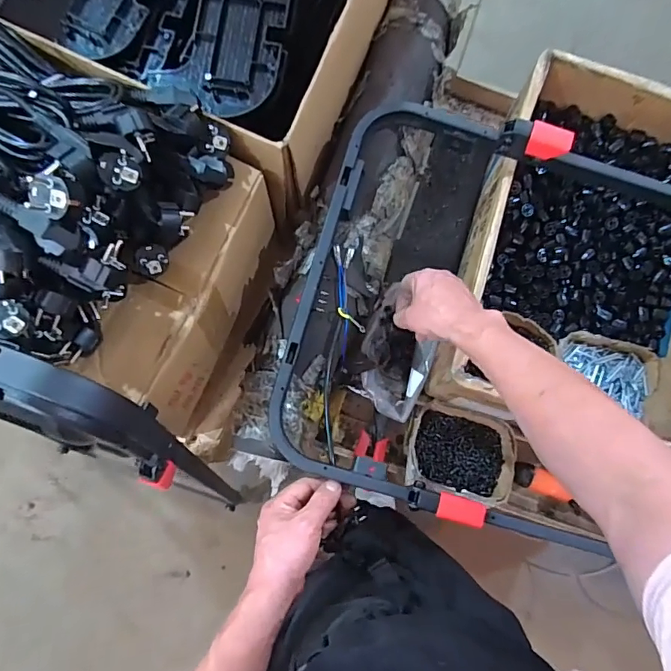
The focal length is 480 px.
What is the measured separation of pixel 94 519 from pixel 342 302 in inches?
46.14

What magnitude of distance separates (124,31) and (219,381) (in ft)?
1.646

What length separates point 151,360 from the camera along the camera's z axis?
21.54 inches

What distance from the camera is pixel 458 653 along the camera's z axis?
0.343 meters

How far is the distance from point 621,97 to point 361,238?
484 mm

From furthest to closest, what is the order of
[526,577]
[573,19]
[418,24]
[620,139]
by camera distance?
[573,19] → [526,577] → [620,139] → [418,24]

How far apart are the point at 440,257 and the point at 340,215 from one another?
29.0 centimetres

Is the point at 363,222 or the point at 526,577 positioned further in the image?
the point at 526,577

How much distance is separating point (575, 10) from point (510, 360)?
6.350 ft

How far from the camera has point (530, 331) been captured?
0.733 meters

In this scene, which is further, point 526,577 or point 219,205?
point 526,577

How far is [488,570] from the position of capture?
1.544 meters

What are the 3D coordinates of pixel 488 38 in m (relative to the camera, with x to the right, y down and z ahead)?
(0.553, -1.049, 1.774)

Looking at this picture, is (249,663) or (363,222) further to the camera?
(363,222)

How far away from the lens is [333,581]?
0.662 metres

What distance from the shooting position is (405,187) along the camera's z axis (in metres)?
0.677

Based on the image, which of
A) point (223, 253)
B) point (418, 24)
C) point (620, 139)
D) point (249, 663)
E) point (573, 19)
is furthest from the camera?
point (573, 19)

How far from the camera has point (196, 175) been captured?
538 mm

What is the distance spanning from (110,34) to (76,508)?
120.1cm

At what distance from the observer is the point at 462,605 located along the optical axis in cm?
48.2

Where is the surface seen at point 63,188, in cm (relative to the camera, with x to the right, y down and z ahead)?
(-21.3, -11.3, 40.6)

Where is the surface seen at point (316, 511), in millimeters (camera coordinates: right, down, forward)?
(-19, 193, 510)

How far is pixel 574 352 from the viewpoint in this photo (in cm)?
75.0
